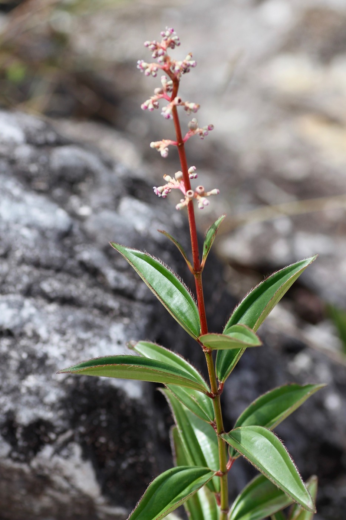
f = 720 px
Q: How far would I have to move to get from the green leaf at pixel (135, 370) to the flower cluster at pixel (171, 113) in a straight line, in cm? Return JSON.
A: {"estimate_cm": 9.3}
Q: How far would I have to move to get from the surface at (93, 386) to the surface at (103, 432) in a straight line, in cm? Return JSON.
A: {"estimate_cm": 2.4}
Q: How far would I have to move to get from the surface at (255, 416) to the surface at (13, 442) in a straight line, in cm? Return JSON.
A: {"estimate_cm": 12.4}
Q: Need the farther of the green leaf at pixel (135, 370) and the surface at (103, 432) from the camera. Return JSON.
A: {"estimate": "surface at (103, 432)"}
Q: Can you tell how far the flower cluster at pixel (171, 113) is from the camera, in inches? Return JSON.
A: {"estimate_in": 9.9}
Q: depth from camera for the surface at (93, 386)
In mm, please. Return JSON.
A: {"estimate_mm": 362}
